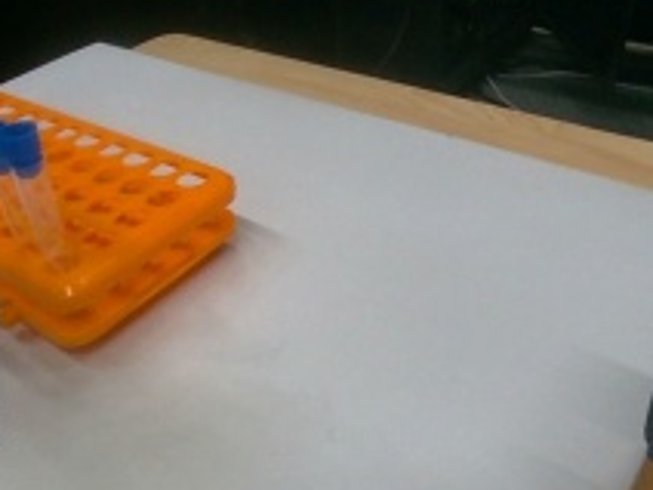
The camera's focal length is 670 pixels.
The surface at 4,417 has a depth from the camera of 28.9 centimetres.
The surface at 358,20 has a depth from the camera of 163.0 centimetres.
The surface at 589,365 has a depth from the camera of 30.9 centimetres.
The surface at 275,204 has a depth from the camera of 42.3 centimetres.
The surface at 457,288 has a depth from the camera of 35.4 centimetres.
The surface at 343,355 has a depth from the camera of 31.8 centimetres.
